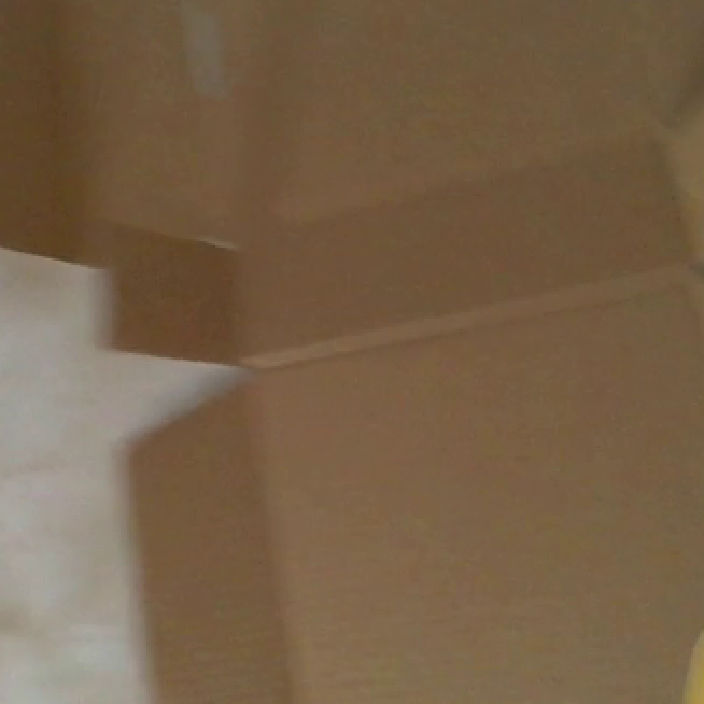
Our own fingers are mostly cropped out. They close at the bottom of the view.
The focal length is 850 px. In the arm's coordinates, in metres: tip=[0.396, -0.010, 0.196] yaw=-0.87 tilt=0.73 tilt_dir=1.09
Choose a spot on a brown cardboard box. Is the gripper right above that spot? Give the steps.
Brown cardboard box: pixel (341, 100)
Spot straight below the gripper: (458, 581)
Offset right in the image ≈ -0.032 m
Offset up in the image ≈ 0.165 m
Image right, in the arm's axes = (cos(yaw), sin(yaw)) = (cos(-0.87), sin(-0.87)) = (0.645, -0.764)
Image up, in the arm's axes = (-sin(yaw), cos(yaw)) = (0.764, 0.645)
Move = offset right × image right + offset up × image up = -0.032 × (0.645, -0.764) + 0.165 × (0.764, 0.645) = (0.105, 0.131) m
New position = tip + move = (0.396, -0.010) + (0.105, 0.131) = (0.501, 0.121) m
Length of the move = √(0.105² + 0.131²) = 0.168 m
Lined up (within 0.02 m)? 0.168 ≥ 0.02, so no
